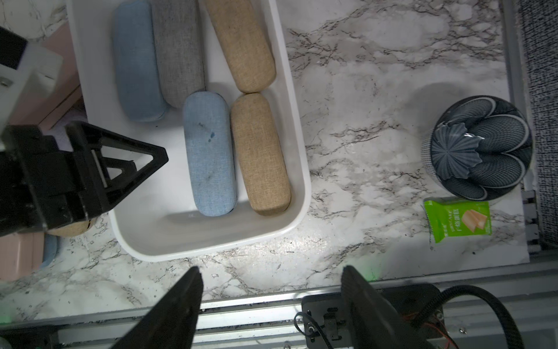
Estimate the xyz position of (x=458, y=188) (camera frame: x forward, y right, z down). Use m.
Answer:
(0.247, 0.234, 0.021)

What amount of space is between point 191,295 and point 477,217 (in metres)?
0.376

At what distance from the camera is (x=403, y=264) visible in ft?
0.975

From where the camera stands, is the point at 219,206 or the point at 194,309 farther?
the point at 219,206

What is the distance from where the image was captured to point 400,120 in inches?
11.55

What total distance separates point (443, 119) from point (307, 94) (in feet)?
0.566

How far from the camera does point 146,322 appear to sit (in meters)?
0.064

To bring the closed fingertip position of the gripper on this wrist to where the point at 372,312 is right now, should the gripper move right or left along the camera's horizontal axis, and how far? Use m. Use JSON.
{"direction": "right", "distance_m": 0.034}

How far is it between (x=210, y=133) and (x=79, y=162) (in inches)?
5.53

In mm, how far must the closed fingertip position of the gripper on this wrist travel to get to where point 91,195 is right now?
141

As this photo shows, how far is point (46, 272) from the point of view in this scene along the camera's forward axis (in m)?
0.324

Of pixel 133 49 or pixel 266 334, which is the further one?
pixel 266 334

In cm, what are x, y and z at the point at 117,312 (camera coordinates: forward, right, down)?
(31.9, -25.4, 21.6)

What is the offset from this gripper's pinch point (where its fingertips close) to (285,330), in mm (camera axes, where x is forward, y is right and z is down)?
(211, 19, 183)

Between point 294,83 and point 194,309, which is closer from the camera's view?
point 194,309

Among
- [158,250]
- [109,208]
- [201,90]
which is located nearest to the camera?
[109,208]

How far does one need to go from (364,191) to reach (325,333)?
0.207 metres

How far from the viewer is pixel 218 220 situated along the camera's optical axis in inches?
11.38

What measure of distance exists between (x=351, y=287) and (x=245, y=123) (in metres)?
0.225

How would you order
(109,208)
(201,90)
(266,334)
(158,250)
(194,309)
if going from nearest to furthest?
1. (194,309)
2. (109,208)
3. (158,250)
4. (201,90)
5. (266,334)

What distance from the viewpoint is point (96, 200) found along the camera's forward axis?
13.9 centimetres

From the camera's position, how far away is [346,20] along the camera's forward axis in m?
0.295

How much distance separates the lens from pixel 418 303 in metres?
0.286

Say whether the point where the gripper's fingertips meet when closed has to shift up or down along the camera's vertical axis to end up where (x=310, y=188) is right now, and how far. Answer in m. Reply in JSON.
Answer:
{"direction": "up", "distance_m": 0.032}

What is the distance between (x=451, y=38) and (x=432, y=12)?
4.6cm

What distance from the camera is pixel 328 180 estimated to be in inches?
11.81

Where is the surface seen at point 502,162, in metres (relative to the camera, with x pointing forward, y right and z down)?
(0.245, 0.289, -0.009)
